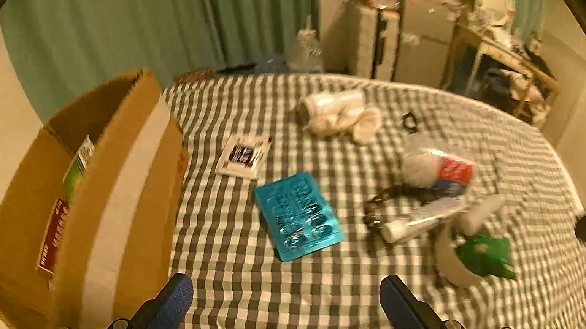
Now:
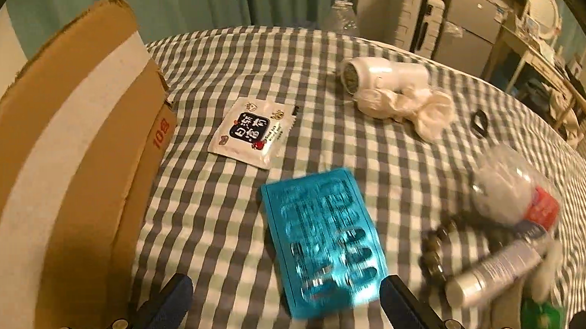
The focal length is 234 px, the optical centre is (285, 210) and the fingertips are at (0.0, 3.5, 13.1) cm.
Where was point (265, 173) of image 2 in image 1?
[255, 181]
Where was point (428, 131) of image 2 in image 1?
[361, 138]
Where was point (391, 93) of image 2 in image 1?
[334, 116]
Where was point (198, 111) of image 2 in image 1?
[203, 147]
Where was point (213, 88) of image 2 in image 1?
[212, 130]
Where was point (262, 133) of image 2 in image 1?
[250, 157]
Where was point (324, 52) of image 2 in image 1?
[286, 93]
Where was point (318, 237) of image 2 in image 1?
[292, 212]
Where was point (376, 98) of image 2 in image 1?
[322, 122]
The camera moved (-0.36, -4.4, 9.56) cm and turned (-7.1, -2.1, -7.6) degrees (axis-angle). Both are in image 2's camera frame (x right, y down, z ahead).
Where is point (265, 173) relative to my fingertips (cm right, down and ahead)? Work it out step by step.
In image 1: (255, 181)
Lens distortion: small
Corrected for the turn = (255, 181) rotated by (7.1, 2.1, 7.6) degrees = (269, 148)
Disparity in y = 148 - 173 = -25 px
Pixels from centre = 148 - 210 = -62 px
Depth = (focal length * move down - pixels from centre * move ahead) / disparity = (234 * (-4.4) - (-62) * 9.56) / (-25) = (-1029.6 - (-592.72)) / (-25) = -436.88 / (-25) = 17.5 cm
Right of the camera = (x - centre x) * depth / focal length = (265 - 285) * 17.5 / 234 = -1.5 cm
Down from the camera = (y - centre y) * depth / focal length = (173 - 210) * 17.5 / 234 = -2.8 cm
From the fingertips = (right, down, depth) - fingertips = (-1.5, -2.8, 17.5) - (0.0, 3.5, 13.1) = (-1.5, -6.3, 4.4) cm
Between the fingers? no
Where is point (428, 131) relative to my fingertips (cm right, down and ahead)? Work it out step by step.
In image 1: (361, 138)
Lens distortion: too large to triangulate
Estimated depth ~ 17.5 cm
Right of the camera ~ 13.0 cm
Down from the camera ~ -7.2 cm
From the fingertips = (right, down, depth) - fingertips = (13.0, -7.2, 17.5) - (0.0, 3.5, 13.1) = (13.0, -10.7, 4.4) cm
Between the fingers? no
